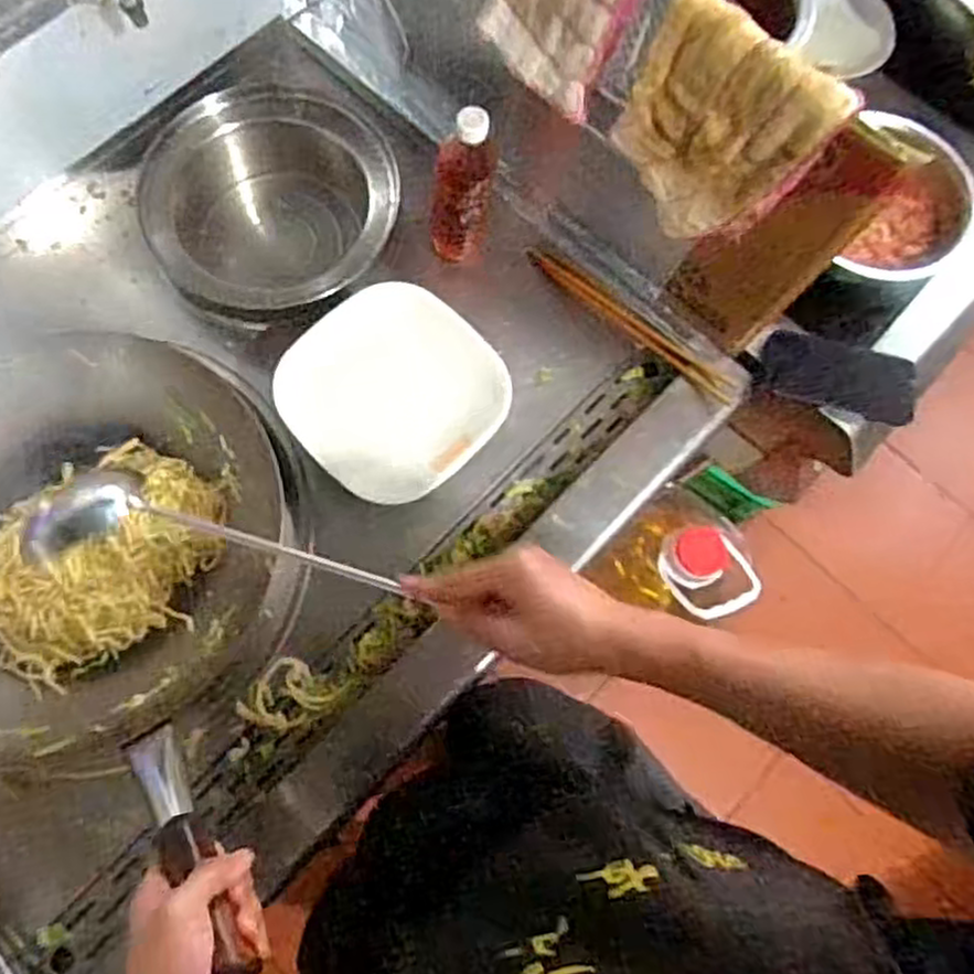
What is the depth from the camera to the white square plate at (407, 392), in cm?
87.6
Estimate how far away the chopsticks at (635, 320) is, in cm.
98.9
